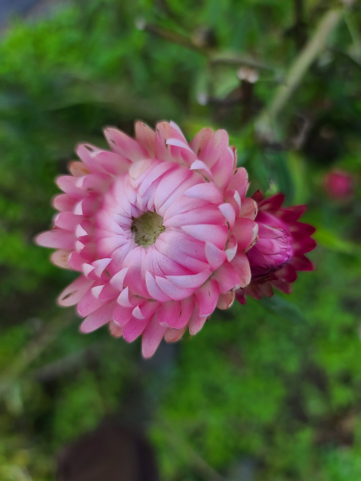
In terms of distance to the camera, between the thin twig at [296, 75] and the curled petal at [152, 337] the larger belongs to the thin twig.
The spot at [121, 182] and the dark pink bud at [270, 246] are four centimetres apart.
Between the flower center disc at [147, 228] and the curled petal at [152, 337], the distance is three centimetres.
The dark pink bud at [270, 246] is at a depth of eleven centimetres.
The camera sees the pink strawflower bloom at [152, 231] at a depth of thirteen centimetres.
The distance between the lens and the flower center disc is thirteen centimetres.
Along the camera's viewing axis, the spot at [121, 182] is thirteen centimetres out.
